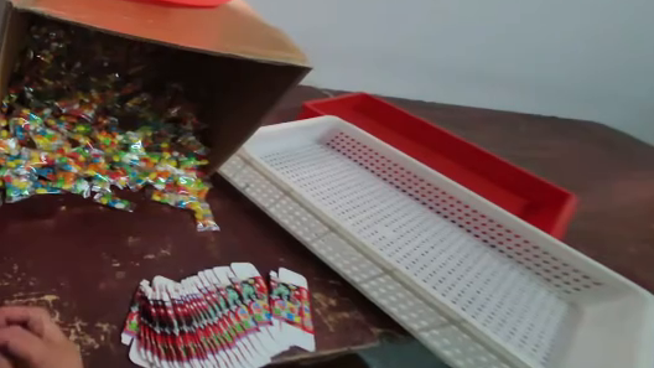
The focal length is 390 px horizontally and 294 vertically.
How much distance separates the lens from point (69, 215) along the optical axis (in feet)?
1.557

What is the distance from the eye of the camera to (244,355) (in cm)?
48.6

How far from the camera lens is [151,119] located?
0.680 meters

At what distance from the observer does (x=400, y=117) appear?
54.68 inches

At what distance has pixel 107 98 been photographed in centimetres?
63.9

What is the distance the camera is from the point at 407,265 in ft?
2.727

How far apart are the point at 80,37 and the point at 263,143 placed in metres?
0.507

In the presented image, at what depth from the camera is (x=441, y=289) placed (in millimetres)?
834

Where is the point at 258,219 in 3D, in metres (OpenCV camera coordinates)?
(-0.101, 0.082, 0.720)

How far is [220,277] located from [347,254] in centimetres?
21.5

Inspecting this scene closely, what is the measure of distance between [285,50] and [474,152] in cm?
87.6

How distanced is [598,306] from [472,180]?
0.423 metres

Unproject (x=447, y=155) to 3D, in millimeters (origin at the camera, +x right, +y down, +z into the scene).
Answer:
(281, -110, 1361)

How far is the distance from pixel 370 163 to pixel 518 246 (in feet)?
0.983

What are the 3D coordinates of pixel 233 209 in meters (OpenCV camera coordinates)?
(-0.137, 0.063, 0.696)

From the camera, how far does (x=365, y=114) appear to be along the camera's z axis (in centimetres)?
139.5

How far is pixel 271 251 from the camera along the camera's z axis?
0.677 m
